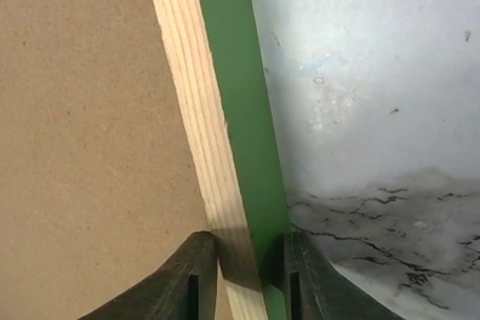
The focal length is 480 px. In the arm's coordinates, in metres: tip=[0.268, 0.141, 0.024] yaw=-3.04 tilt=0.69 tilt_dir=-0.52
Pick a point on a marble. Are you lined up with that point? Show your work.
Marble: pixel (457, 35)
Spot straight below the gripper: (251, 243)
Offset right in the image ≈ 0.049 m
Offset up in the image ≈ 0.067 m
Image right, in the arm's axes = (cos(yaw), sin(yaw)) = (cos(-3.04), sin(-3.04)) = (-0.995, -0.101)
Image up, in the arm's axes = (-sin(yaw), cos(yaw)) = (0.101, -0.995)
Move = offset right * image right + offset up * image up = 0.049 * (-0.995, -0.101) + 0.067 * (0.101, -0.995) = (-0.042, -0.072) m
New position = tip + move = (0.268, 0.141) + (-0.042, -0.072) = (0.226, 0.069) m
Distance to move = sqrt((-0.042)^2 + (-0.072)^2) = 0.083 m
Lined up (within 0.02 m)? 0.083 >= 0.02, so no
